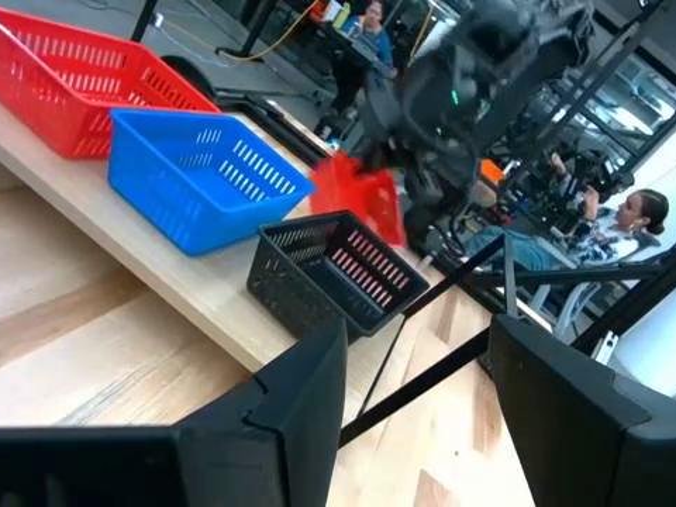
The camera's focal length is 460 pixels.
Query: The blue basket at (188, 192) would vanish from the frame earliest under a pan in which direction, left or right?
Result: right
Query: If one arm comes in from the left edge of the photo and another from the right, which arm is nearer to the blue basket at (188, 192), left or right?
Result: left
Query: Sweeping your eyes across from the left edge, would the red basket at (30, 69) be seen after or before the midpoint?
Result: before
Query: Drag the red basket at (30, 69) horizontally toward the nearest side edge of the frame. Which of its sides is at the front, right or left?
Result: left
